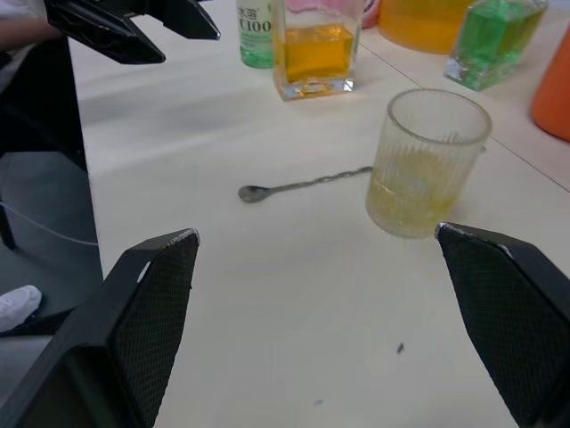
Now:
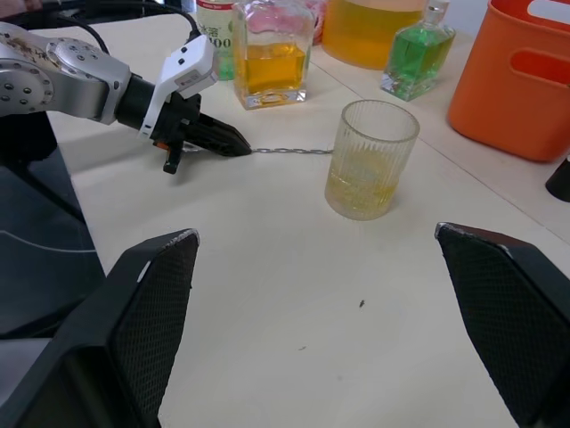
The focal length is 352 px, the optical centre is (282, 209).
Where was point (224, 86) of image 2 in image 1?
[263, 74]
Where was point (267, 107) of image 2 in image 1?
[309, 98]
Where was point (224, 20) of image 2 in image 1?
[263, 0]
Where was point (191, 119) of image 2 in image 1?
moved
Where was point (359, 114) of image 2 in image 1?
[411, 108]
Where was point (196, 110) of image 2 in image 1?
moved
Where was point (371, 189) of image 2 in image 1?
[423, 202]
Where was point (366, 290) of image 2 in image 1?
[407, 331]
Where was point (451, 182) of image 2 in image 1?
[530, 193]
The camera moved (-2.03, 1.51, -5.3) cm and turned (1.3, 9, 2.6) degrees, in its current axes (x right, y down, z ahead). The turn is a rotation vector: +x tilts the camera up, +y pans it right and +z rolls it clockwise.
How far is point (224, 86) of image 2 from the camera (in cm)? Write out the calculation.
Same point in image 1: (263, 74)
Lens distortion: small
With the camera's turn undone = (263, 74) rotated by (-1.3, -9, -2.6) degrees = (201, 82)
Parallax in x = 201 - 224 = -23 px
Pixels from centre = 201 - 282 = -81 px
Depth = (focal length * move right - pixels from centre * move ahead) / parallax = (352 * (-2.03) - (-81) * (-5.3)) / (-23) = (-714.56 - 429.3) / (-23) = -1143.86 / (-23) = 49.7 cm
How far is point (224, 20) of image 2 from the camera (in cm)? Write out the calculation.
Same point in image 1: (263, 0)
Lens distortion: small
With the camera's turn undone = (263, 0) rotated by (-1.3, -9, -2.6) degrees = (198, 8)
Parallax in x = 198 - 224 = -26 px
Pixels from centre = 198 - 282 = -84 px
Depth = (focal length * move right - pixels from centre * move ahead) / parallax = (352 * (-2.03) - (-84) * (-5.3)) / (-26) = (-714.56 - 445.2) / (-26) = -1159.76 / (-26) = 44.6 cm
